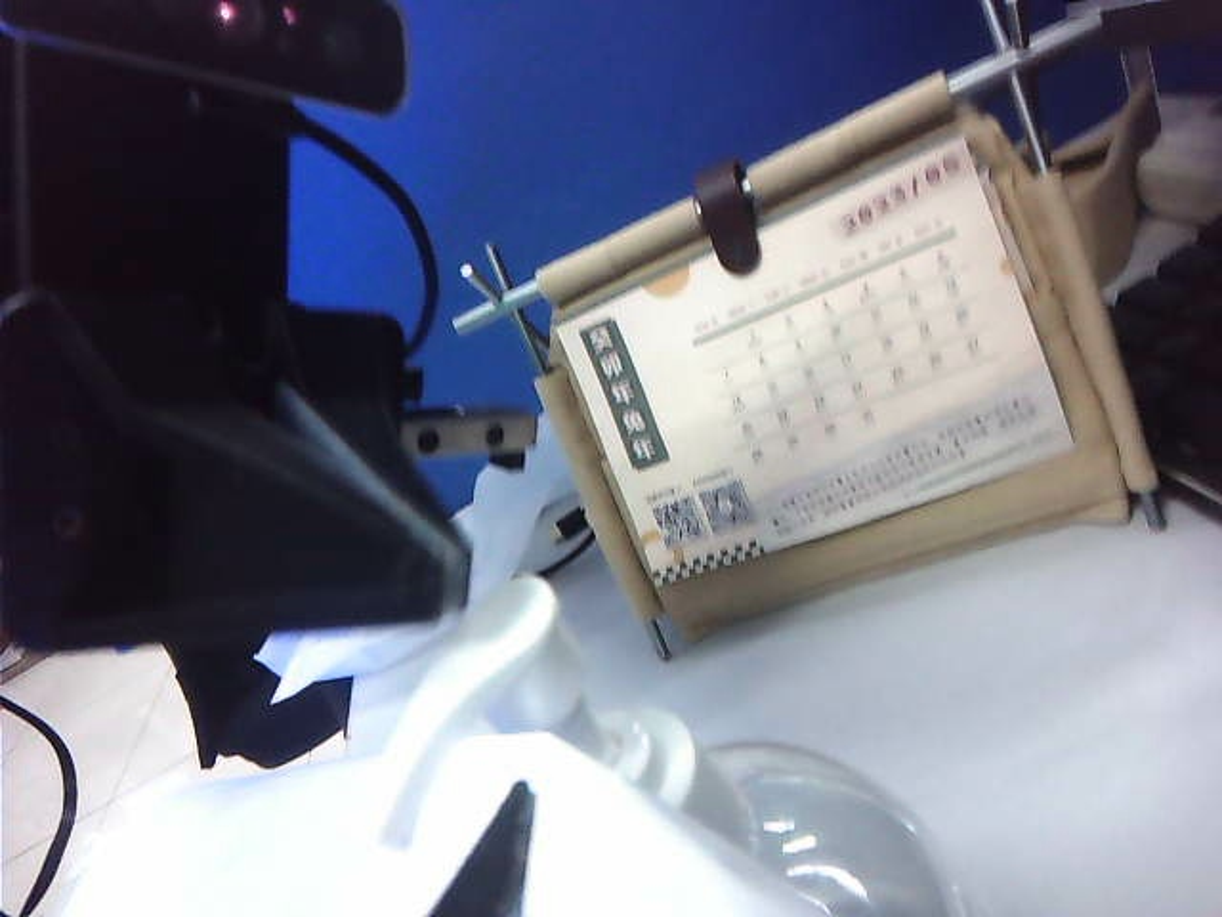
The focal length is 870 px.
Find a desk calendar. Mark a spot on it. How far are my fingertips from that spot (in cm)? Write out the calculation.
Where the fingertips would meet: at (540, 794), depth ≈ 9.6 cm
Desk calendar: at (842, 386), depth ≈ 31.1 cm
Ahead = object depth - fingertip depth = 31.1 - 9.6 = 21.5 cm
Right of the fingertips ≈ 8.8 cm
Down from the fingertips ≈ -6.2 cm
Total distance = sqrt(ahead^2 + right^2 + down^2) = sqrt(21.5^2 + 8.8^2 + (-6.2)^2) = 24.0 cm
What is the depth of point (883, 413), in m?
0.308
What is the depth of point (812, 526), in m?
0.325
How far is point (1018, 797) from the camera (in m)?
0.239
